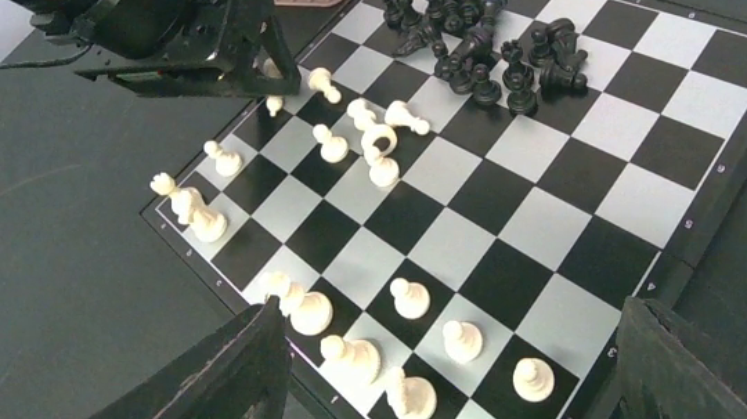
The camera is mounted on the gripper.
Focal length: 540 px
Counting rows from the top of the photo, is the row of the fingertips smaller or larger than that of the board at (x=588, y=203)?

The row number is larger for the fingertips.

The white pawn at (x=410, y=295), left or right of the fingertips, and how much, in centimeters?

My estimate is 1.7 cm left.

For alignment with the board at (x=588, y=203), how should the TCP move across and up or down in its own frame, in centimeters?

Move 6.4 cm right and 6.2 cm down.

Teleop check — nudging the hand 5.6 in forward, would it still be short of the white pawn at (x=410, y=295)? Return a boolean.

False

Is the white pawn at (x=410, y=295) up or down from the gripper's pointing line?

Shift down.

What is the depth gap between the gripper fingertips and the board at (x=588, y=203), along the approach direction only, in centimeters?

14.2 cm more.

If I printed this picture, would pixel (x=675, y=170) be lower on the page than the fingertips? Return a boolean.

False.

